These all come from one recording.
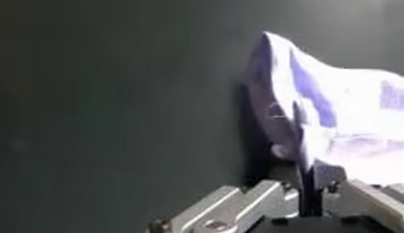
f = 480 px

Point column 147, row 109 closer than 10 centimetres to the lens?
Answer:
No
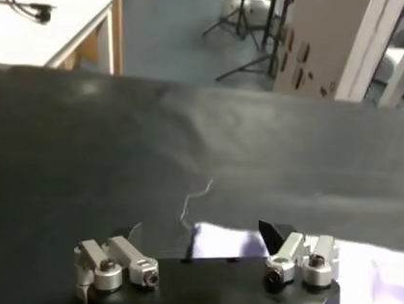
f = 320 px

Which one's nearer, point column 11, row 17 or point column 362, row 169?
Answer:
Point column 362, row 169
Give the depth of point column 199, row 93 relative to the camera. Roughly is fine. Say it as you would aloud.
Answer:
Thirty-nine centimetres
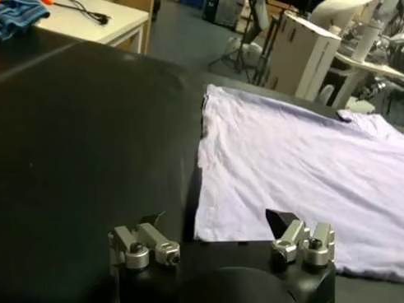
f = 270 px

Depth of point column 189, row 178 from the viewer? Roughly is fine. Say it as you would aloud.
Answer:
Thirty-three centimetres
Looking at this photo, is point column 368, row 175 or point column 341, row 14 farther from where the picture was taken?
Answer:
Point column 341, row 14
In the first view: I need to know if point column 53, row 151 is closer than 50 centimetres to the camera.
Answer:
Yes
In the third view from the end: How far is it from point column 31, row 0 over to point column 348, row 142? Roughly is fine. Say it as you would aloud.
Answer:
Twenty centimetres
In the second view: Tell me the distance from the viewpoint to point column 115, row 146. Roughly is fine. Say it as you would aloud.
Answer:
Thirty centimetres
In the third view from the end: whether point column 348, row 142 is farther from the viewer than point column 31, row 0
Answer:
No
